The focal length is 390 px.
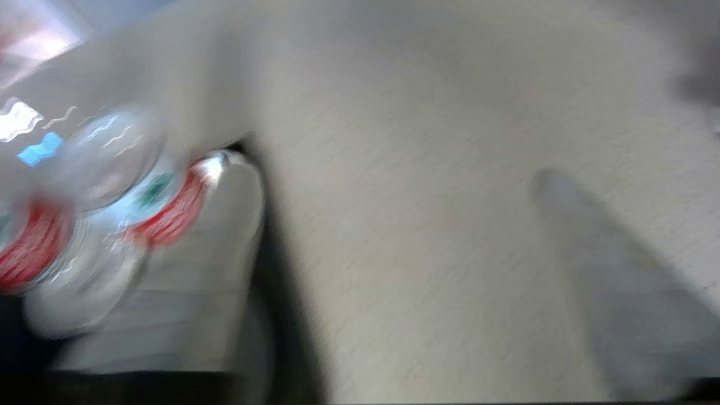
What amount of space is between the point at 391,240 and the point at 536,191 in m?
0.11

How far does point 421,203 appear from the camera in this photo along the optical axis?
0.935ft

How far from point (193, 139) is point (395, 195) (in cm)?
20.7

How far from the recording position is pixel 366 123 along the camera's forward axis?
0.33 meters

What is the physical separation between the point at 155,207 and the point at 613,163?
1.003 ft

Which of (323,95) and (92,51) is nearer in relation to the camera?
(323,95)

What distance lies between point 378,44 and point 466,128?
124mm

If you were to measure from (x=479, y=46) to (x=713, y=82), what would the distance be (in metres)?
0.17

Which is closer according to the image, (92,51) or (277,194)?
(277,194)

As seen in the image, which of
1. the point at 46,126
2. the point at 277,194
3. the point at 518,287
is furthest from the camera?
the point at 46,126

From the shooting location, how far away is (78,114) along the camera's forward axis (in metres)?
0.41

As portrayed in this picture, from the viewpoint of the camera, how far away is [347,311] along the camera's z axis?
0.27 m

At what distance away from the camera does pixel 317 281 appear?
0.919 feet

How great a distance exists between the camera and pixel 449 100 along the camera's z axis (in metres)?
0.32

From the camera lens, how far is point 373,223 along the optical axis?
287mm

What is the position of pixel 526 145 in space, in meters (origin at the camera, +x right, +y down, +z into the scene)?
(0.123, -0.042, 0.283)

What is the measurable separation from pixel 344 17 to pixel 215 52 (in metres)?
0.14

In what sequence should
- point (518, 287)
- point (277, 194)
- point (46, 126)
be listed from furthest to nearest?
point (46, 126) → point (277, 194) → point (518, 287)

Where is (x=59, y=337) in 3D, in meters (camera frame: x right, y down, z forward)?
(-0.226, 0.102, 0.290)

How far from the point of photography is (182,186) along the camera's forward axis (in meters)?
0.25

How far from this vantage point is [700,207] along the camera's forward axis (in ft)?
0.78

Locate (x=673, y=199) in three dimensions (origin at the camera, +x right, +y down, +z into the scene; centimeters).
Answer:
(20.3, -0.2, 24.4)
